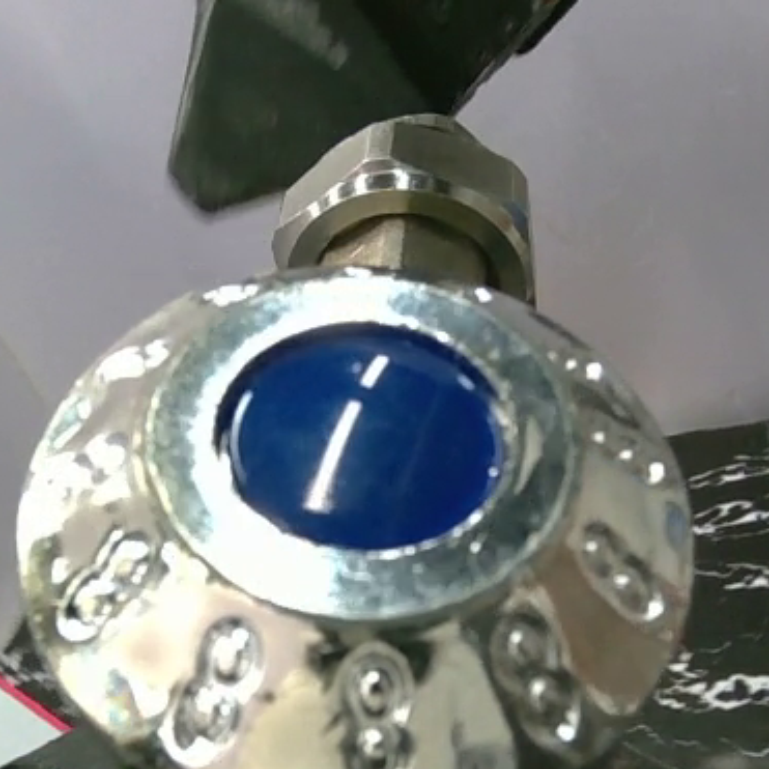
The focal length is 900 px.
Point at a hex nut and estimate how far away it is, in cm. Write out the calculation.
Position in the image: (413, 166)
Endpoints: (295, 183), (529, 215)
Size in pixels = sqrt((529 - 295)^2 + (215 - 183)^2) = 236 px
True size: about 3.6 cm
Distance from the camera = focal length * true size / size in pixels = 900 * 3.6 / 236 = 13.7 cm
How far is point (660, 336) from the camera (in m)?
0.740
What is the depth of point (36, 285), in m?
0.884
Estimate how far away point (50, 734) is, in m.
0.613
